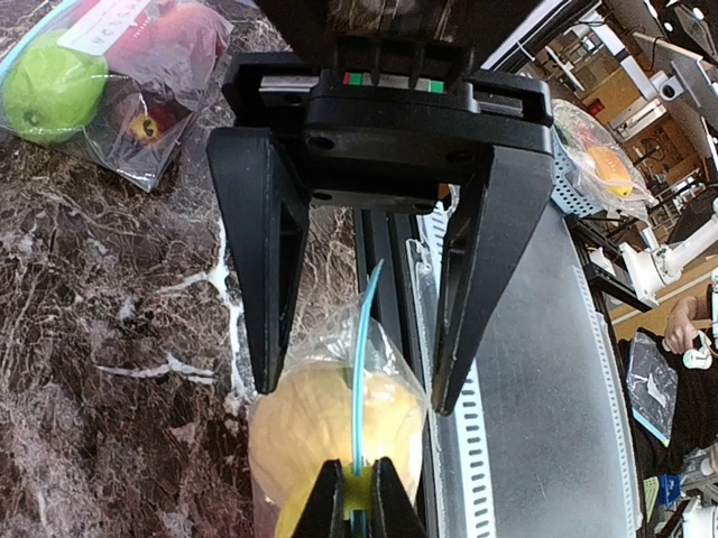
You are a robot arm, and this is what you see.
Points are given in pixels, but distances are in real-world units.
How far off is pixel (453, 342) from pixel (208, 405)?
161 mm

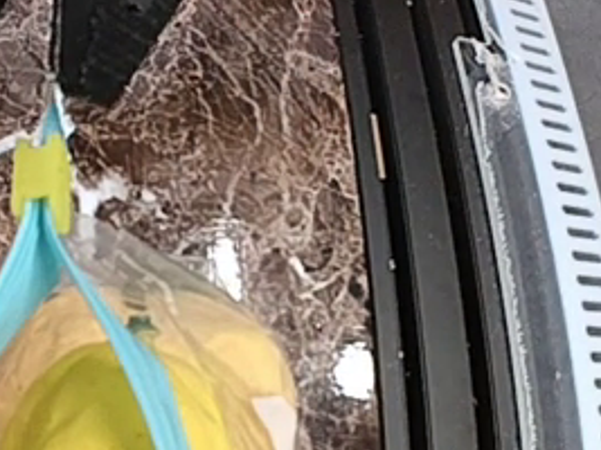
How far off is pixel (476, 124) from pixel (226, 397)?
223 mm

